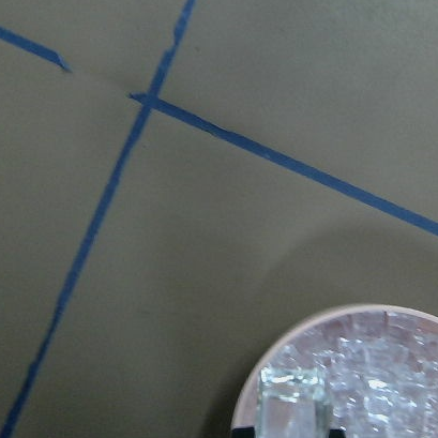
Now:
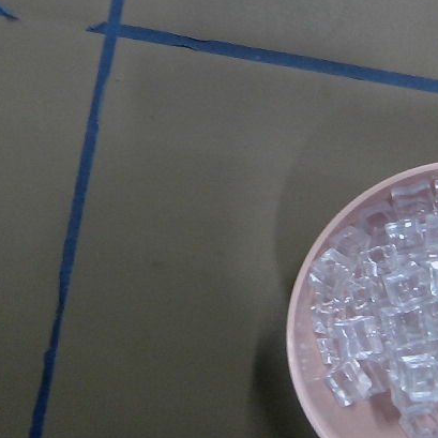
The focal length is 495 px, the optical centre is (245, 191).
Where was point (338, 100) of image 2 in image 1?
[330, 209]
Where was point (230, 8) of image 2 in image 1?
[256, 108]
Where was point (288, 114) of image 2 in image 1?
[284, 211]
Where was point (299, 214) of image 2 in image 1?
[272, 299]
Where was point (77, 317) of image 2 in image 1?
[61, 340]
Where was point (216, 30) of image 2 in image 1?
[239, 124]
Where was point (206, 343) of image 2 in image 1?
[166, 388]
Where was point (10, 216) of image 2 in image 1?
[24, 240]
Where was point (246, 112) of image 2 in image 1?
[248, 201]
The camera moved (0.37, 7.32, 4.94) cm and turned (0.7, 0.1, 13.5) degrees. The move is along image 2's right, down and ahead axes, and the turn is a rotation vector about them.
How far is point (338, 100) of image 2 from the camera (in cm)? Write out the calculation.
Same point in image 1: (330, 209)
Lens distortion: small
Corrected for the turn = (330, 209) rotated by (-0.7, -0.1, -13.5) degrees = (332, 195)
Disparity in y = 195 - 100 = 95 px
Pixels from centre = 195 - 191 = 4 px
Depth = (focal length * move down - pixels from centre * move ahead) / disparity = (495 * 7.32 - 4 * 4.94) / 95 = (3623.4 - 19.76) / 95 = 3603.64 / 95 = 37.9 cm
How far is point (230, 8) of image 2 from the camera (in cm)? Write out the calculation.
Same point in image 1: (256, 108)
Lens distortion: small
Corrected for the turn = (256, 108) rotated by (-0.7, -0.1, -13.5) degrees = (236, 114)
Disparity in y = 114 - 8 = 106 px
Pixels from centre = 114 - 191 = -77 px
Depth = (focal length * move down - pixels from centre * move ahead) / disparity = (495 * 7.32 - (-77) * 4.94) / 106 = (3623.4 - (-380.38)) / 106 = 4003.78 / 106 = 37.8 cm
